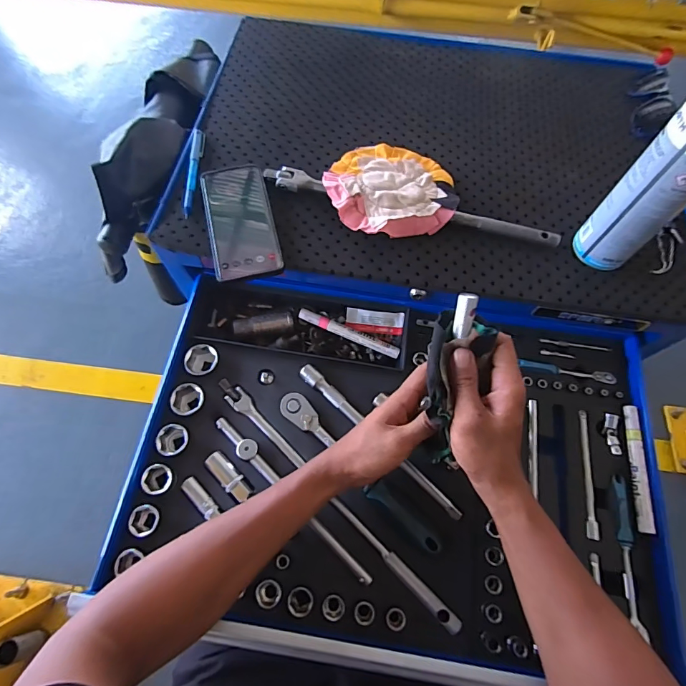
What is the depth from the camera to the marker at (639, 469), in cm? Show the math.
Edges: (630, 405), (647, 534)
Actual size across the line of sight: about 15.1 cm
Size in pixels = sqrt((647 - 630)^2 + (534 - 405)^2) = 130 px
Focal length: about 410 px
Depth = focal length * actual size / size in pixels = 410 * 15.1 / 130 = 47.6 cm
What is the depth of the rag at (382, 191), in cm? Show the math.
Edges: (322, 180), (458, 202)
Actual size across the line of sight: about 17.6 cm
Size in pixels = sqrt((458 - 322)^2 + (202 - 180)^2) = 138 px
Depth = focal length * actual size / size in pixels = 410 * 17.6 / 138 = 52.3 cm
